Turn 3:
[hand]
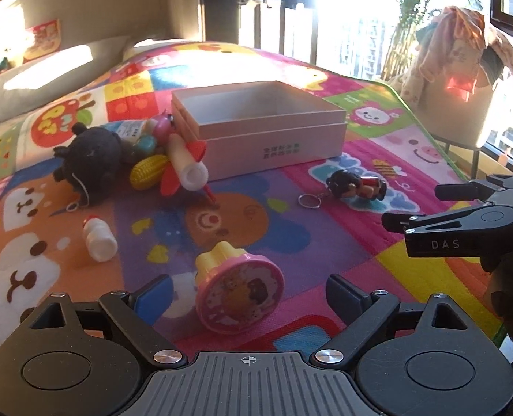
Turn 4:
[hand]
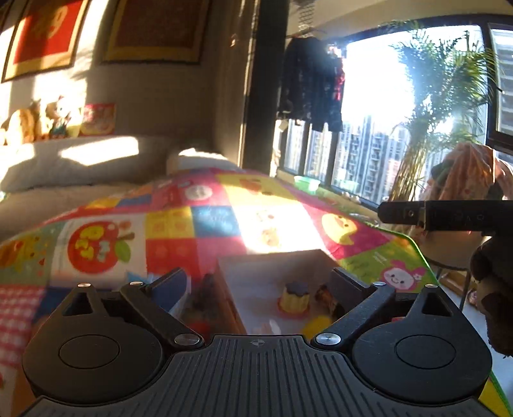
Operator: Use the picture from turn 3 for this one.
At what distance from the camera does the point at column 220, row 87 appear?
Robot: 43.4 centimeters
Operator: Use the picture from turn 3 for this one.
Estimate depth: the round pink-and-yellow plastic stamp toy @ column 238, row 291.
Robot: 14.6 centimeters
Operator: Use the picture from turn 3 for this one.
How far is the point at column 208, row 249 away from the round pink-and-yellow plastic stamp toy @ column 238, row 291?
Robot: 8.7 centimeters
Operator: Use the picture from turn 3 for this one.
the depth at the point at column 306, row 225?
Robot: 25.5 centimeters
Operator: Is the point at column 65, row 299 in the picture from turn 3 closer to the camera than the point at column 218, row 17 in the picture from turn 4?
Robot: yes
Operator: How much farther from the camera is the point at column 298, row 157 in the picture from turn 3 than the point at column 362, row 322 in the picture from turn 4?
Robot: 27.1 centimeters
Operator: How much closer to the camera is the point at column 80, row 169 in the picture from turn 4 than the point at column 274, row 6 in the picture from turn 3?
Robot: 129.6 centimeters
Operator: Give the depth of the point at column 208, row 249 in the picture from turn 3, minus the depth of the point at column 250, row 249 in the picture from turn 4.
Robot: -25.4 centimeters
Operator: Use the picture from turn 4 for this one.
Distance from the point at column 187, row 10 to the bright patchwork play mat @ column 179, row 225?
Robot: 163.2 centimeters
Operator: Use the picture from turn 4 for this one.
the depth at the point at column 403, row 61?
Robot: 155.7 centimeters
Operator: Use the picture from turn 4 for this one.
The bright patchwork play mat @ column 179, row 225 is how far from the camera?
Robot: 46.5 centimeters
